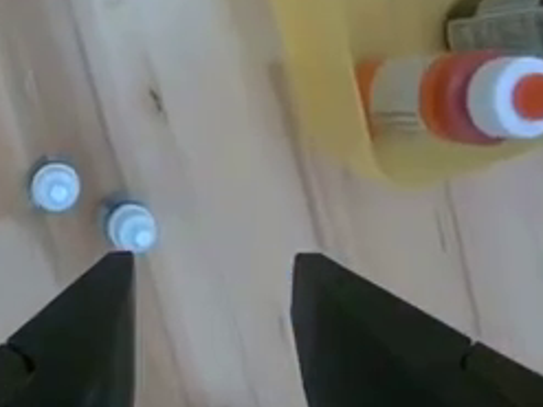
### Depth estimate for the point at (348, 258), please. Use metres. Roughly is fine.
0.35 metres

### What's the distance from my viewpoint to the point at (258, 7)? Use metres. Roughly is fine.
0.31 metres

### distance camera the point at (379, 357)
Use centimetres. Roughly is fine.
8 centimetres

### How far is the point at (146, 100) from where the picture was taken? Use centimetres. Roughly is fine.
30 centimetres

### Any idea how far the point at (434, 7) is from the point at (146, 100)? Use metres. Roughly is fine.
0.14 metres

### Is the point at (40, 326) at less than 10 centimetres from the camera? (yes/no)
Yes

